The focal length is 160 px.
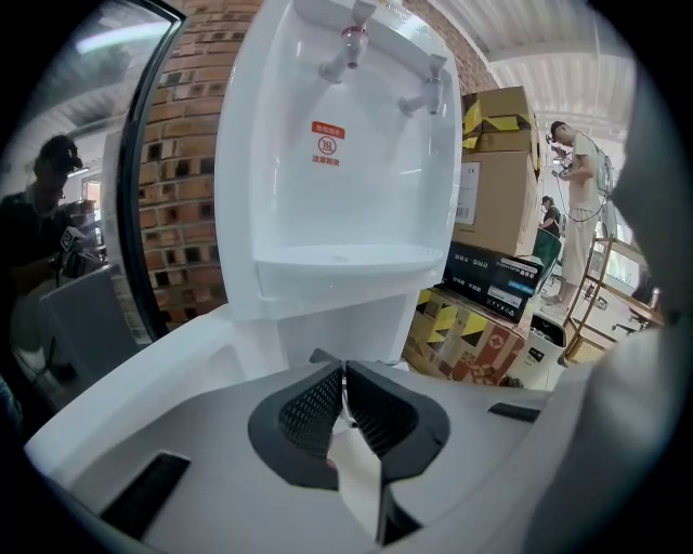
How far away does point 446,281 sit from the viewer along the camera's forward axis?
1.599ft

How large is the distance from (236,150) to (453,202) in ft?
0.855

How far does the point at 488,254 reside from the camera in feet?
1.095

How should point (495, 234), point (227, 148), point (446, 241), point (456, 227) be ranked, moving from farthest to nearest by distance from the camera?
point (456, 227)
point (495, 234)
point (446, 241)
point (227, 148)

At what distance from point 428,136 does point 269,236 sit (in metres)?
0.254

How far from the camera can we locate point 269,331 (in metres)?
0.179

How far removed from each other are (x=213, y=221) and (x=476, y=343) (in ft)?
2.469

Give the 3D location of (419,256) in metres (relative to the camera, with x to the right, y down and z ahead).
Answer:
(0.079, -0.020, 0.169)

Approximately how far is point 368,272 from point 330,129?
0.145 meters

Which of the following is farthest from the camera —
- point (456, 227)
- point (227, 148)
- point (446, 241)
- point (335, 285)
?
point (456, 227)

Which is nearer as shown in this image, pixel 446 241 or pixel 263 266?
pixel 263 266

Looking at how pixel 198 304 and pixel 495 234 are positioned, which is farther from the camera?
pixel 198 304

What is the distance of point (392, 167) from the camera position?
0.174 meters

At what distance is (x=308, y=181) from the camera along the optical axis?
0.452 ft

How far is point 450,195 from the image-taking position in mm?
197

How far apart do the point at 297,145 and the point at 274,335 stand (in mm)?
210

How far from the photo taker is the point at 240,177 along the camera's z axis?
3.61 inches

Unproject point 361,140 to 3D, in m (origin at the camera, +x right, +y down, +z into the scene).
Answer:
(0.015, -0.145, 0.146)

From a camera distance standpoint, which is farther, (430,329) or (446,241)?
(430,329)

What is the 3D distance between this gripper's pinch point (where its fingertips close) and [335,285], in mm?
59

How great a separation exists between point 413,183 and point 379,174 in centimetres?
5.9

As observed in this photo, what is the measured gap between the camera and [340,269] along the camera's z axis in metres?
0.120

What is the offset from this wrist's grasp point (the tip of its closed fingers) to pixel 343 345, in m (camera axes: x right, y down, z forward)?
(-0.013, 0.070, 0.161)

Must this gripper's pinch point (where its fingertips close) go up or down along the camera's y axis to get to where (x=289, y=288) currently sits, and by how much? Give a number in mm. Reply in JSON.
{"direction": "up", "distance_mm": 42}

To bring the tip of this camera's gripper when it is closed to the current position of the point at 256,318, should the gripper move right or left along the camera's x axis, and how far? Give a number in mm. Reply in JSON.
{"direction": "left", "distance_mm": 87}

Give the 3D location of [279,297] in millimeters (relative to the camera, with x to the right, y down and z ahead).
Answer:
(-56, 19, 131)

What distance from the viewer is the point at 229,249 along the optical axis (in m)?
0.104
